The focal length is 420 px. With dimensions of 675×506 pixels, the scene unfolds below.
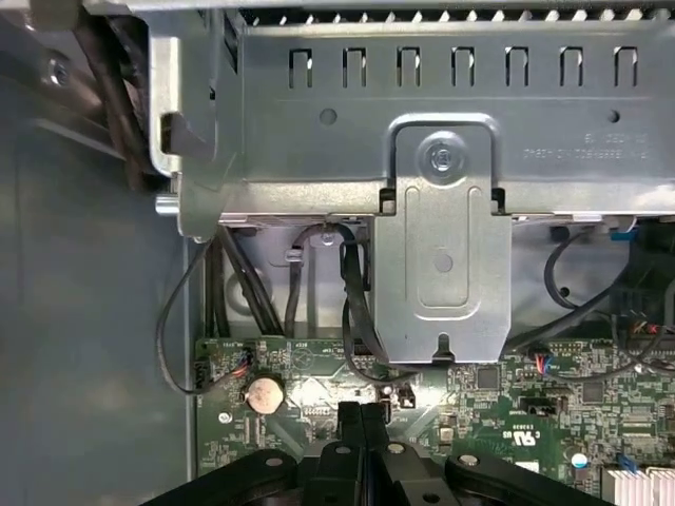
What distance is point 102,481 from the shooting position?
147 mm

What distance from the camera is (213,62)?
0.374 feet

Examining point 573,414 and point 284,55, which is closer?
point 284,55

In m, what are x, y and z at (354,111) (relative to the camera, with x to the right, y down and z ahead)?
(0.007, -0.052, 0.148)

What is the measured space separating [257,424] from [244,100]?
173 millimetres

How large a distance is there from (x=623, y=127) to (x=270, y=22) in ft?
0.427

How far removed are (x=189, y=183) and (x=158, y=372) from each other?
13.1 cm

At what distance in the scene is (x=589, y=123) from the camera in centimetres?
14.6

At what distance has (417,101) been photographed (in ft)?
0.482

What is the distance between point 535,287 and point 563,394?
61 mm

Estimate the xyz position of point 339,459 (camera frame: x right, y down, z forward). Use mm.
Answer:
(1, 51, 106)

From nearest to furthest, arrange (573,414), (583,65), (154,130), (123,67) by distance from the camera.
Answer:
(154,130), (123,67), (583,65), (573,414)

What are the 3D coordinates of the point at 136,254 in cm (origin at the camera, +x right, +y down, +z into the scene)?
(-8.2, -0.1, 17.3)

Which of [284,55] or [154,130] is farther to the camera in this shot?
[284,55]

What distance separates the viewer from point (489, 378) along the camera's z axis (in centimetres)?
23.0

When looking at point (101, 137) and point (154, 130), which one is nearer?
point (154, 130)

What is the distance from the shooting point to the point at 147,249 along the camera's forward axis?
0.182m

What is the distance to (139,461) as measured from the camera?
0.175 meters

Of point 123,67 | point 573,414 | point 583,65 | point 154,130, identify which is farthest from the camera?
point 573,414

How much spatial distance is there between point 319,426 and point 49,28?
0.211 meters

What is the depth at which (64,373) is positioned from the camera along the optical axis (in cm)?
12.7

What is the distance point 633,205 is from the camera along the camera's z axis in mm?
149
